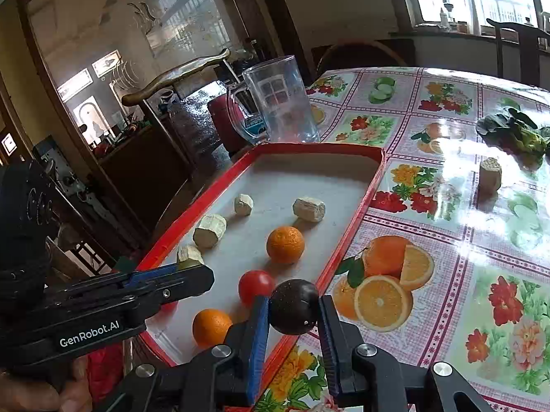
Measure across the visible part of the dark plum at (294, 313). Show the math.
Physical span ≈ 2.7 cm
Edges: (294, 279), (294, 335)
Span in pixels = 335 - 279 = 56 px
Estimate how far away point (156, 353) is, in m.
0.169
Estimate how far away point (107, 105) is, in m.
3.306
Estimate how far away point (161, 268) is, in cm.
17.3
